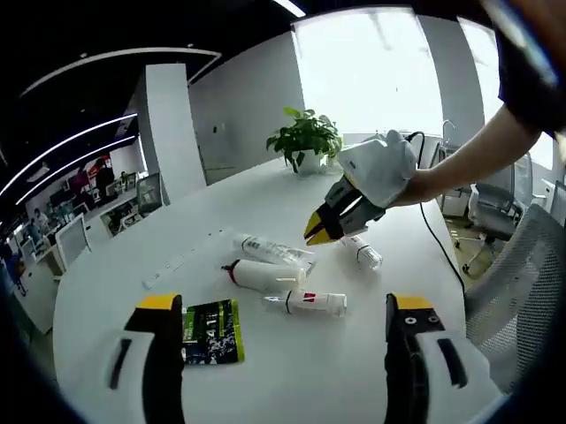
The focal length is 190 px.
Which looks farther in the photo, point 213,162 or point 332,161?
point 213,162

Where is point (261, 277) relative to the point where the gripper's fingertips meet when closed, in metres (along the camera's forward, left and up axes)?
(0.158, 0.038, -0.054)

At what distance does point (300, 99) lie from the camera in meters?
2.182

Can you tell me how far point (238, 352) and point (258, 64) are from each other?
3.175 metres

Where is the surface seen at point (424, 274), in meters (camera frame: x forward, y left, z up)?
(0.247, -0.240, -0.109)

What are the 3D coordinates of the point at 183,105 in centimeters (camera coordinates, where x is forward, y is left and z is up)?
(223.3, 160.9, 166.6)

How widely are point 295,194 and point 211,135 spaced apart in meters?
3.180

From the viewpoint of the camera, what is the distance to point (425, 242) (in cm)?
31.8

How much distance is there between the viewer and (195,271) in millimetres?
359

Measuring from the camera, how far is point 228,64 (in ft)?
7.809

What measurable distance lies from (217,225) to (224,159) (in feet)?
9.953

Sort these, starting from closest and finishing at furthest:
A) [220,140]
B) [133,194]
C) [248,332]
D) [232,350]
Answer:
[232,350] < [248,332] < [133,194] < [220,140]

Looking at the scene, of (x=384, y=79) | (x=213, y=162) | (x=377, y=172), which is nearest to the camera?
(x=377, y=172)

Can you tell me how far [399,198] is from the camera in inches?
8.12

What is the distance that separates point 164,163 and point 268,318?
8.962ft

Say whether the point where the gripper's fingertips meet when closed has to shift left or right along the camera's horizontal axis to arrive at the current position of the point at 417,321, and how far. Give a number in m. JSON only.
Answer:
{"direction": "right", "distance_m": 0.066}

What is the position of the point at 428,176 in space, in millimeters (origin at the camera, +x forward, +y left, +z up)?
(193, -190, 48)

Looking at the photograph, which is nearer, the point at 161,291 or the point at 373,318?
the point at 373,318

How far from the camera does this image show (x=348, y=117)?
6.746 feet

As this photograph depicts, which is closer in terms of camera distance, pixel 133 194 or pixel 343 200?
pixel 343 200

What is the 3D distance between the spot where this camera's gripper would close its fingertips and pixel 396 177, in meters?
0.134

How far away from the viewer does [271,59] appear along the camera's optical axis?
2061 millimetres

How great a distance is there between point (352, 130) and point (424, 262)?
87.75 inches

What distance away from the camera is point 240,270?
299mm

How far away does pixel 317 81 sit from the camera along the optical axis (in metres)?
2.001

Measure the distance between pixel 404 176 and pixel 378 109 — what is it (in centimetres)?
228.3

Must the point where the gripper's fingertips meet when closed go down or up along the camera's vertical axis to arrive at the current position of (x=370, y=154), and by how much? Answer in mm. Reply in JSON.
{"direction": "up", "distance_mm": 106}
